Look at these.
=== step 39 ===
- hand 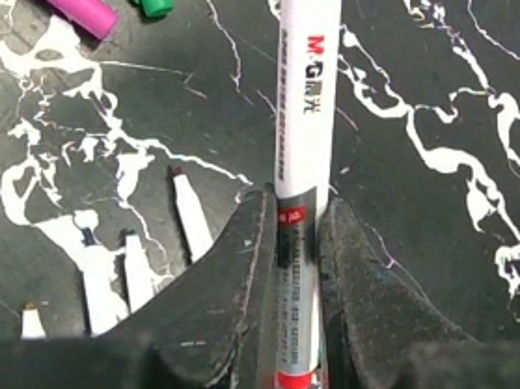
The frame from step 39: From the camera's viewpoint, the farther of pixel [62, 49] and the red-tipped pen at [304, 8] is pixel [62, 49].
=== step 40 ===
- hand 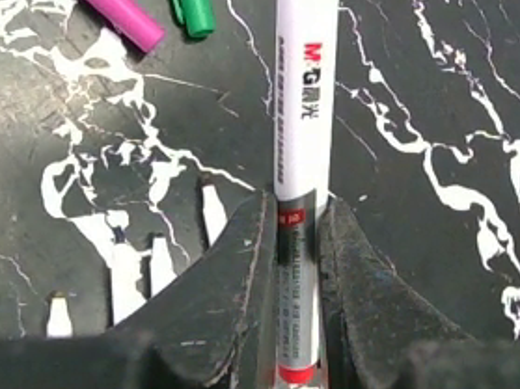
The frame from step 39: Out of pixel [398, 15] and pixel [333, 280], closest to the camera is pixel [333, 280].
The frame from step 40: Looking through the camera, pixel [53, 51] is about 271 millimeters away.
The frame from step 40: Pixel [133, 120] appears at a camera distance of 281 millimeters.
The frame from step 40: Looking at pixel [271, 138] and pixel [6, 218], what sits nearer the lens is pixel [6, 218].
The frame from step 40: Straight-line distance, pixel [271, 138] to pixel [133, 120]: 58 millimeters.
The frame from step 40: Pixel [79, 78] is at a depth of 274 millimeters.
